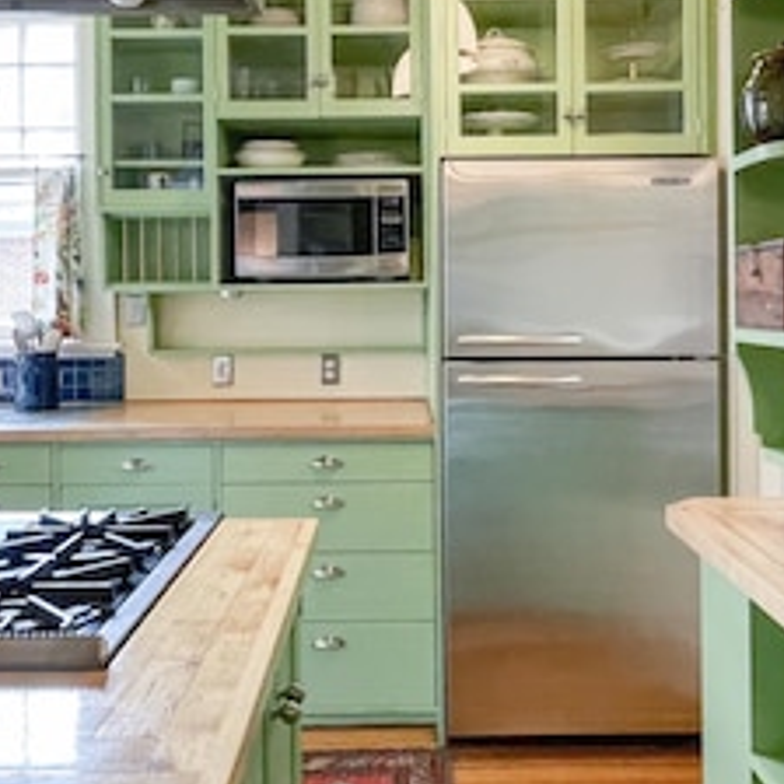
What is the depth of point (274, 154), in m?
3.29
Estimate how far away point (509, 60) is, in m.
3.16
